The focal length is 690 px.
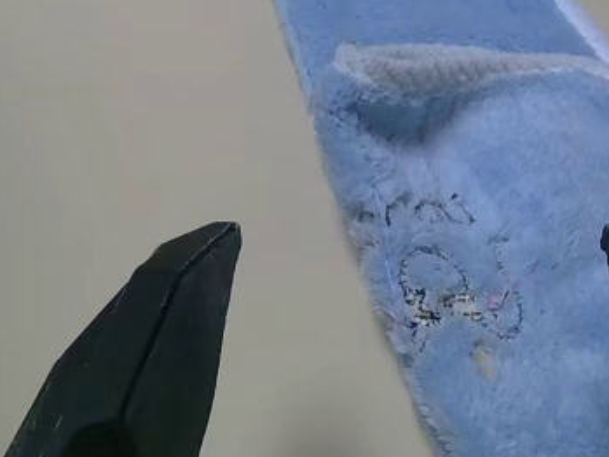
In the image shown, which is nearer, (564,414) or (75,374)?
(75,374)

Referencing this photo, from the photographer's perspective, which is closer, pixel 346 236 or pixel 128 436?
pixel 128 436

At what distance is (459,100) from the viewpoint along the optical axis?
0.184 m

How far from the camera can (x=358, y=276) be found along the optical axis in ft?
0.588

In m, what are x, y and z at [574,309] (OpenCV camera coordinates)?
(0.058, 0.017, 0.146)

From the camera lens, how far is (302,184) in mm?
197

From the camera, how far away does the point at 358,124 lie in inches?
6.71

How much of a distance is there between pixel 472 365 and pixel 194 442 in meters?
0.060

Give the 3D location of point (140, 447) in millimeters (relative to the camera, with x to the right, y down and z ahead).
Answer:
(-18, 25, 82)

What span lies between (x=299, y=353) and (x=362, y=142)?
0.173 ft

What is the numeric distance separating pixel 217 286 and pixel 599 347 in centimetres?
8.0

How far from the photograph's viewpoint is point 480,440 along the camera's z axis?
0.417 feet

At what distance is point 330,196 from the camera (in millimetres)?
194

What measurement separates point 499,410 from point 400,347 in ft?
0.078

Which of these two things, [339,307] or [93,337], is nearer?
[93,337]

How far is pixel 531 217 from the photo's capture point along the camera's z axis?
6.37 inches

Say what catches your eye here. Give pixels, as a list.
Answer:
- towel (444, 67)

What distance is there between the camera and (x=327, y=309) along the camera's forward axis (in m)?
0.174
